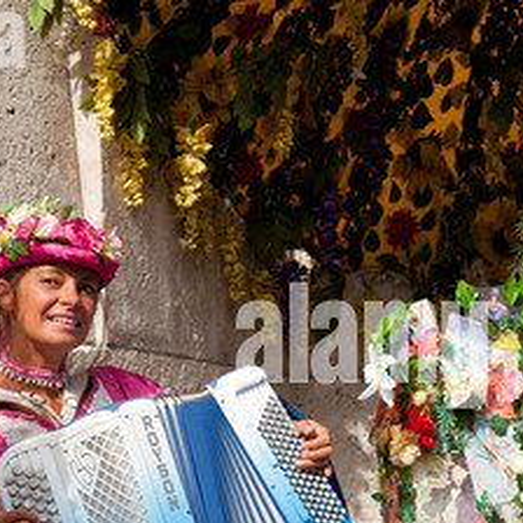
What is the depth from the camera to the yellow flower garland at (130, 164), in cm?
343.2
